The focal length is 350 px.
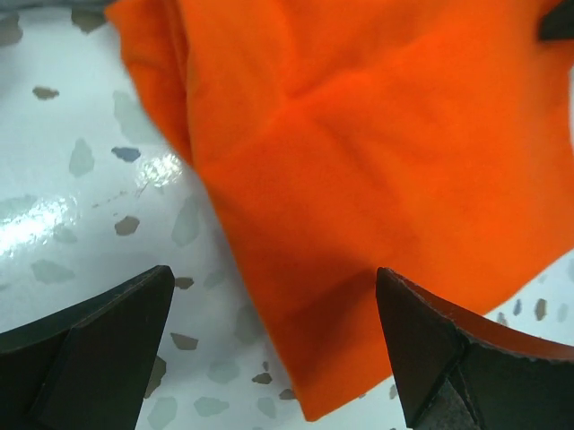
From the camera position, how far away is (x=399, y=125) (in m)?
0.170

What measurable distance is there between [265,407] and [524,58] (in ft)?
0.774

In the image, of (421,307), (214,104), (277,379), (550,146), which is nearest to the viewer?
(421,307)

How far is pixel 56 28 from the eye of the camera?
14.2 cm

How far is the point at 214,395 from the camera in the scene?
0.555 ft

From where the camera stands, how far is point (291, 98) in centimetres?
15.6

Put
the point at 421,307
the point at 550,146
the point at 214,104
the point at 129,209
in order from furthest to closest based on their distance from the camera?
the point at 550,146
the point at 129,209
the point at 214,104
the point at 421,307

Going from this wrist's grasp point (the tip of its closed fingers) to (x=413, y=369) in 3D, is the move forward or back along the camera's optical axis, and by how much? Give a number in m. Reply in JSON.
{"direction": "back", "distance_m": 0.043}

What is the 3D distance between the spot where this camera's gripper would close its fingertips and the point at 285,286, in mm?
18

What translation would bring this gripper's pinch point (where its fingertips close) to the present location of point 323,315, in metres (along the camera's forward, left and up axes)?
(0.020, -0.023, -0.023)

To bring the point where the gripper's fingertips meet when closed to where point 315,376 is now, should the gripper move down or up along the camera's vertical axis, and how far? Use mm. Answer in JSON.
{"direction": "down", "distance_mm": 53}

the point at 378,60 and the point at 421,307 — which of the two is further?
the point at 378,60

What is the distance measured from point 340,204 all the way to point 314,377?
0.280 ft

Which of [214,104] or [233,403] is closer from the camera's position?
[214,104]

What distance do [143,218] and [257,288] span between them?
60 mm

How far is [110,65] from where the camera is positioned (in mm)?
149

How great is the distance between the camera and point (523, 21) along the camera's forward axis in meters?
0.189

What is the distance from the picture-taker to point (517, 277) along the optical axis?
0.207m

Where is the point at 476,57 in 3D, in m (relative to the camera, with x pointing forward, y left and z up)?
(0.179, -0.095, 0.083)

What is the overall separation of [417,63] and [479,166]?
0.066 m

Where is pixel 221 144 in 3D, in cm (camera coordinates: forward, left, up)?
(14.3, 2.9, 3.0)

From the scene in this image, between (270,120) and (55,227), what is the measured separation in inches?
3.95

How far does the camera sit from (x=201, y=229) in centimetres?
16.5

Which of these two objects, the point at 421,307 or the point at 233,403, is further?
the point at 233,403

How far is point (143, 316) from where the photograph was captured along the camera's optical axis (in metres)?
0.118

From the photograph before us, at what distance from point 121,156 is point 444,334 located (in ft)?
0.465

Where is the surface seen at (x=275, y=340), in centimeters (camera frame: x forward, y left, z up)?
(16.6, 0.8, -5.8)
